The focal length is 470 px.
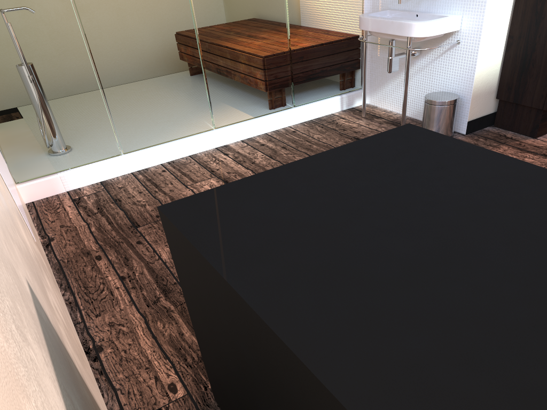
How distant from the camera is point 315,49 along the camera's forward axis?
3.57 m

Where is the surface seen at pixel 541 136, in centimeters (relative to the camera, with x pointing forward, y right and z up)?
(316, 179, 58)

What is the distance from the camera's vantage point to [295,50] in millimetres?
3484

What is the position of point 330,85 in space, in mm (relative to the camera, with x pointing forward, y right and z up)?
(3792, 456, 1108)

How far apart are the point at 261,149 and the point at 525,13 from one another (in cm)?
185

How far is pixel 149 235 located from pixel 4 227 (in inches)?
56.6

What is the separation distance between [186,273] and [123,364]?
0.83 m

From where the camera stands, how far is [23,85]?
266cm

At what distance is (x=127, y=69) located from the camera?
2916mm

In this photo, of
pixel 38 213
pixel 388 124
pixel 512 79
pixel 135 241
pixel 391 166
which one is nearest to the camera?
pixel 391 166

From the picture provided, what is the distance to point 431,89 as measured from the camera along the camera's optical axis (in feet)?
11.2

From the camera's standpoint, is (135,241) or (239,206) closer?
(239,206)

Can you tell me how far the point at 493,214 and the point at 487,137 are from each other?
2.55 meters

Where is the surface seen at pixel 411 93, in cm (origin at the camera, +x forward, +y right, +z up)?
(358, 104, 99)

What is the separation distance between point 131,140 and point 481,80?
234cm

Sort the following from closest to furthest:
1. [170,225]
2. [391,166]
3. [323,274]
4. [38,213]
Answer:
[323,274] → [170,225] → [391,166] → [38,213]

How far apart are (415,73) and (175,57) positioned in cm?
173

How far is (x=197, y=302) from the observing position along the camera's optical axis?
1.15m

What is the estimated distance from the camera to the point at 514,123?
3228 mm

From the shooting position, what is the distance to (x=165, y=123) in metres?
3.20

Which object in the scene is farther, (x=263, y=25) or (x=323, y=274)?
(x=263, y=25)

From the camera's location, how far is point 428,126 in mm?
3225

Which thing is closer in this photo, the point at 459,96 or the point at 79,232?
the point at 79,232
